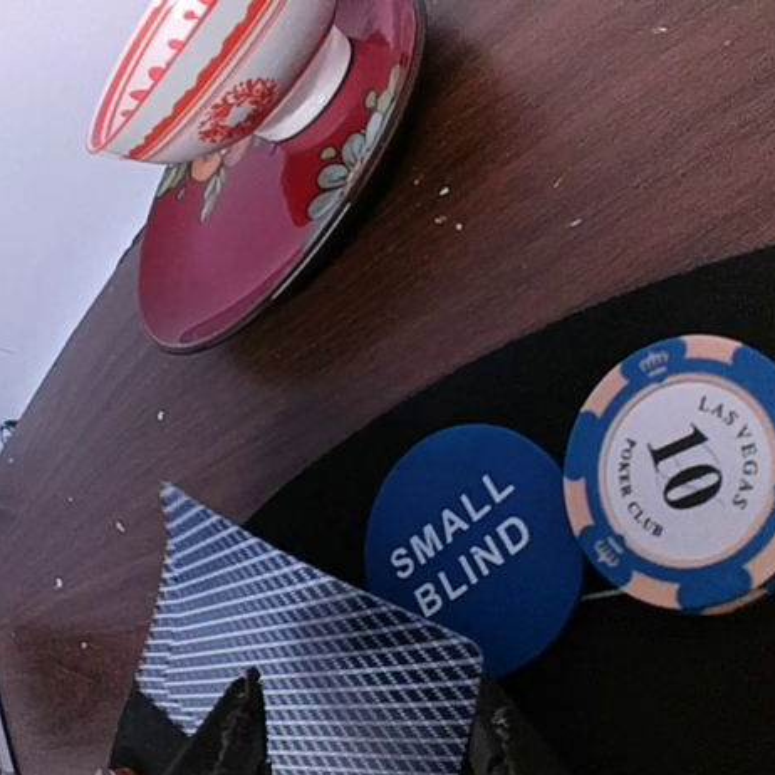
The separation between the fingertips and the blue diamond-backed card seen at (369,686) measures 0.4 in.
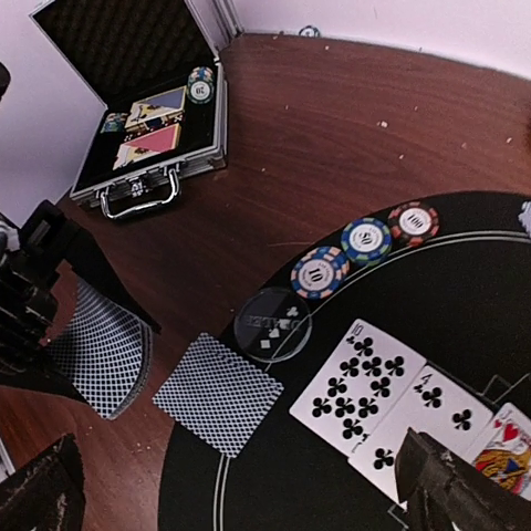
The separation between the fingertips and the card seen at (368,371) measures 6.9 in.
